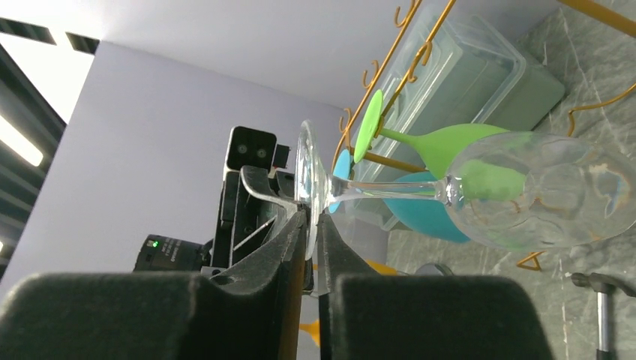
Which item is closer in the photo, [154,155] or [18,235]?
[154,155]

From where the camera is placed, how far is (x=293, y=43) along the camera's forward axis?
79.1cm

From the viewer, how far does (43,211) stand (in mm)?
732

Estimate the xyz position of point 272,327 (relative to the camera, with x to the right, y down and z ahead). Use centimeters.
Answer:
(-1.0, 3.0, 6.5)

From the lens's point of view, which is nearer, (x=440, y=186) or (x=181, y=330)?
(x=181, y=330)

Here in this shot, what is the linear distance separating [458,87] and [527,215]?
376 millimetres

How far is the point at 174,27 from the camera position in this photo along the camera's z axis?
0.788 meters

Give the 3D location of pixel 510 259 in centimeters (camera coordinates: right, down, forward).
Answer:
(30.8, 13.3, 53.4)

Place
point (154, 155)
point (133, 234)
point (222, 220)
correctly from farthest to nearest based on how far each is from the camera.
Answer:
point (154, 155) → point (133, 234) → point (222, 220)

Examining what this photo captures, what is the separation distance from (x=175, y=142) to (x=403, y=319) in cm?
92.0

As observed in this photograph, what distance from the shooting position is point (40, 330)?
30mm

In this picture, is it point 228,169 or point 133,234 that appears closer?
point 228,169

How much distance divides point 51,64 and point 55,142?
8.314ft

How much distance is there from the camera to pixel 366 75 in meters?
0.855

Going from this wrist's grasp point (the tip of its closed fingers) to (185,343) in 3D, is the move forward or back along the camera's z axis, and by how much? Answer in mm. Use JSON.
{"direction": "back", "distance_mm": 115}

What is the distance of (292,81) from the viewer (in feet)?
3.040

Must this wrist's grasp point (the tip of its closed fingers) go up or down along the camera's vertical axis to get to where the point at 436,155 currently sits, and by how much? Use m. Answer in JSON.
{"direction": "up", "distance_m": 0.041}

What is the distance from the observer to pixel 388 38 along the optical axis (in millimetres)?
732

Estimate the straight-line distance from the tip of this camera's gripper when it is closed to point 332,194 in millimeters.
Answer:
16

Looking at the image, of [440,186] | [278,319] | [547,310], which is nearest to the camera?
[278,319]

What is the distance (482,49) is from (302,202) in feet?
1.403

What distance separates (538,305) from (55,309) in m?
0.577

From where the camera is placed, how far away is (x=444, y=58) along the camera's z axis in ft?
1.559

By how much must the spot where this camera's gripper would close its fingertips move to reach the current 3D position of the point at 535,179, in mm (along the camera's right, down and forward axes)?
(116, -18, 20)

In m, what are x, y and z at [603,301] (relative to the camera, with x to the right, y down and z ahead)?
(0.333, 0.147, 0.384)

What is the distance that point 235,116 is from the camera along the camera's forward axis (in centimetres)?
91.8

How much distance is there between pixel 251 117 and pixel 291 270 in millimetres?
884
